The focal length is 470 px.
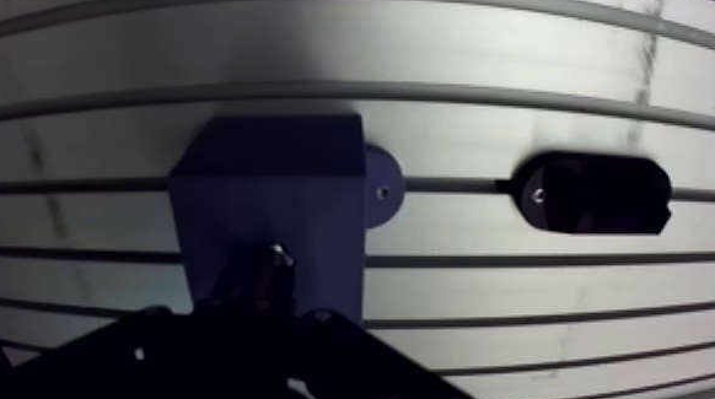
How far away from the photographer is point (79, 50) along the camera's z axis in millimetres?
205

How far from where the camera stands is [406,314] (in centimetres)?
29.0

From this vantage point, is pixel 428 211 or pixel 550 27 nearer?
pixel 550 27

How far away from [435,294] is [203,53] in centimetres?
19.1

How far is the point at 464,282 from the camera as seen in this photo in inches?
11.00

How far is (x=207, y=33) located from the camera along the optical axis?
0.676 ft

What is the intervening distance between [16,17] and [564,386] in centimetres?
45.9

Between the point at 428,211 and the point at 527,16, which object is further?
the point at 428,211

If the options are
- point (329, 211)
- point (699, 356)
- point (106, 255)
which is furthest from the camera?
point (699, 356)

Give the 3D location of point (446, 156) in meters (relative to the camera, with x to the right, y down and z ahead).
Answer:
(0.046, -0.022, 0.239)

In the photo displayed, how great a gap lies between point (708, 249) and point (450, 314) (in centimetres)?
20.2

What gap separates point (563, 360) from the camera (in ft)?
1.046

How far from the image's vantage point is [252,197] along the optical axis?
169 mm

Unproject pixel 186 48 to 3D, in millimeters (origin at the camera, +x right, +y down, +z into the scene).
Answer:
(-82, -74, 209)

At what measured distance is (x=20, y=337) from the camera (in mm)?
305

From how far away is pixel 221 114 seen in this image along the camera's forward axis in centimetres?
22.7

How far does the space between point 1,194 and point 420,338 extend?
297 mm

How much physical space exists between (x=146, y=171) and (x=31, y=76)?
9.0 cm

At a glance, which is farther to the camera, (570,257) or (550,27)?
(570,257)

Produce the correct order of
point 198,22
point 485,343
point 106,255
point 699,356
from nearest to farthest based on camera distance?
point 198,22
point 106,255
point 485,343
point 699,356

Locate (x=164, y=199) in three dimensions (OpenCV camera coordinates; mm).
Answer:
(-108, -1, 249)

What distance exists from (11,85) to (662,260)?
16.96 inches

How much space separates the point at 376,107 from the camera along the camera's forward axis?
0.744ft
